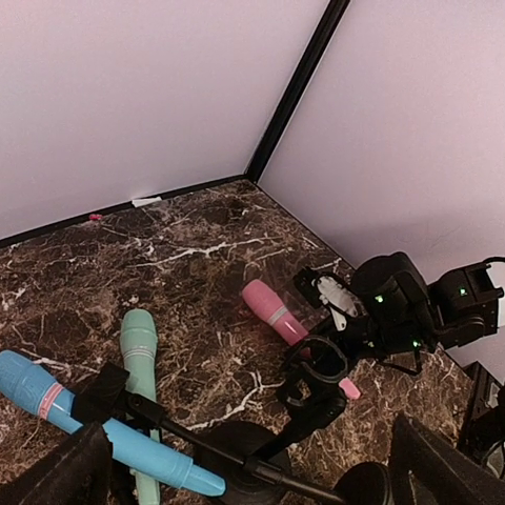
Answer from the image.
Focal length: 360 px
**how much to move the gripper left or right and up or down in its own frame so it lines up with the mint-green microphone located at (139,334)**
left 12.1 cm, down 15.6 cm

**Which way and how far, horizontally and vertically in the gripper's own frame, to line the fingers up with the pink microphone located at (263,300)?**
right 2.7 cm, down 18.8 cm

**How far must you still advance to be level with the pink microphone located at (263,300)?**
39.1 cm

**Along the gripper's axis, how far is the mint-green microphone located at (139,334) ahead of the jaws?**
26.0 cm

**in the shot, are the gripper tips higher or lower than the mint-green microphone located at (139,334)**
lower

